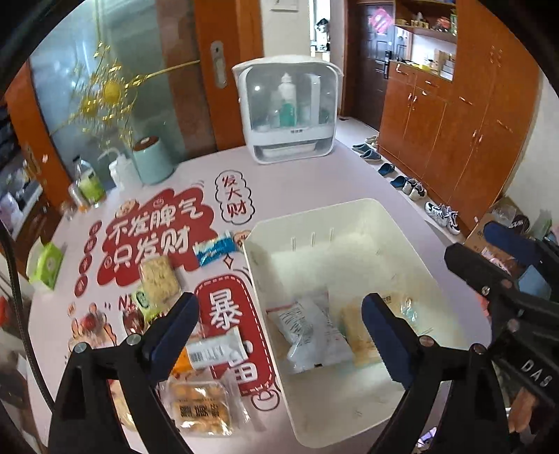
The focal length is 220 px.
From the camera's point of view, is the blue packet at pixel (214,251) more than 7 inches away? yes
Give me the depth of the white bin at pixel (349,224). approximately 14.9 inches
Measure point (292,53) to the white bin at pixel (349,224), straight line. approximately 21.6 inches
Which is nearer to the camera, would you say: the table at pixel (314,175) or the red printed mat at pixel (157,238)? the red printed mat
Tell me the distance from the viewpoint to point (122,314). approximately 12.1 inches
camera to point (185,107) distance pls approximately 21.5 inches
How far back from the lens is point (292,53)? approximately 18.7 inches
